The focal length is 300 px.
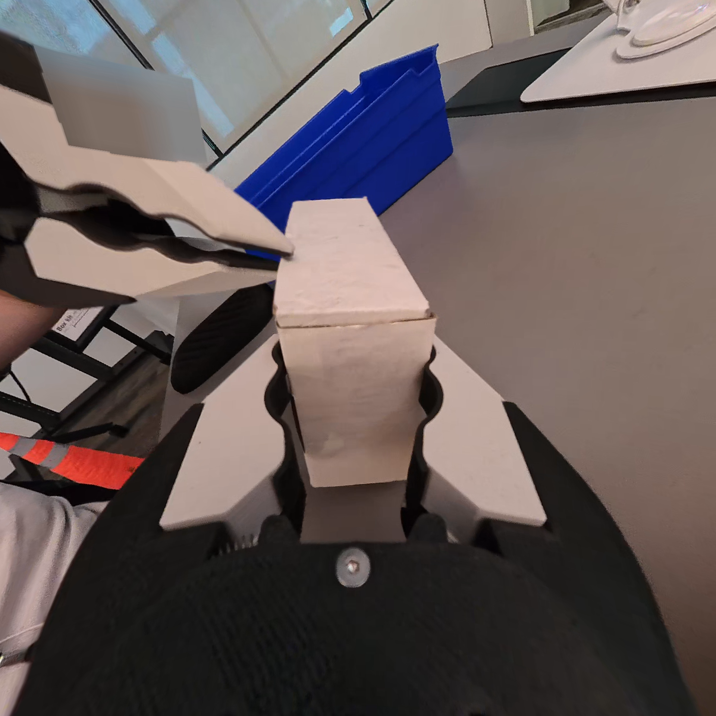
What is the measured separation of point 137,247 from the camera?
11.2 centimetres

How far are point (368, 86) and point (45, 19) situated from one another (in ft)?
9.233

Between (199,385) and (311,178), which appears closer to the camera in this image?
(311,178)

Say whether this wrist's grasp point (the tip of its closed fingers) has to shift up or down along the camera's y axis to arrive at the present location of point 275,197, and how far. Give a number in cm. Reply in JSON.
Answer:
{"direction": "up", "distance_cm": 15.9}

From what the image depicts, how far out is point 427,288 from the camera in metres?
0.263

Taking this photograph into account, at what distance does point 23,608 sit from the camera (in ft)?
0.867

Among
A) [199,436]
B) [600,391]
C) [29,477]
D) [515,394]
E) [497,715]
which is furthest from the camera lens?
[29,477]

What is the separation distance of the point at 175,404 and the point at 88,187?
34.8 centimetres

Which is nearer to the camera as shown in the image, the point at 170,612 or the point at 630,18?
the point at 170,612

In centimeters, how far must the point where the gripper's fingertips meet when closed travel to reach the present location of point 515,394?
10.0

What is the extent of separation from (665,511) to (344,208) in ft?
0.681

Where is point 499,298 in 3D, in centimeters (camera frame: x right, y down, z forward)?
(10.2, -4.3, 21.6)

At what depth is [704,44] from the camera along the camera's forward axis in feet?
0.799

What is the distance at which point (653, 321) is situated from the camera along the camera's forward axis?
156mm

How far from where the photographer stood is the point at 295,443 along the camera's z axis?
244mm

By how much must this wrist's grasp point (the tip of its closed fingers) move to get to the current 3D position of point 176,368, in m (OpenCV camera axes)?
(-0.248, 0.027, 0.260)

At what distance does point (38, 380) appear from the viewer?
68.19 inches

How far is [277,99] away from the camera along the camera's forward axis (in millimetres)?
2371

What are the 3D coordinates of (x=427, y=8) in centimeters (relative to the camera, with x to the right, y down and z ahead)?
(54.2, -274.4, 235.5)

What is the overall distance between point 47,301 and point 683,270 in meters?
0.310

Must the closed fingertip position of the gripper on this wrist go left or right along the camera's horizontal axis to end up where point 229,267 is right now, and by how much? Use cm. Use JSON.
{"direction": "left", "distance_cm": 4.7}

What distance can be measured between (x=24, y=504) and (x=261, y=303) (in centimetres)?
32.9

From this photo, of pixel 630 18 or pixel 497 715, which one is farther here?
pixel 630 18

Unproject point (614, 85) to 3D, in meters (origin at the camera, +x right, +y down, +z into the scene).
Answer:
(0.234, -0.248, 0.274)

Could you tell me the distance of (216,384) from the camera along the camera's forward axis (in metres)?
0.370

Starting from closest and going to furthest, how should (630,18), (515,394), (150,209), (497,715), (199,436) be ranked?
(497,715), (199,436), (150,209), (515,394), (630,18)

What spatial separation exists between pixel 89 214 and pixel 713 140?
1.170ft
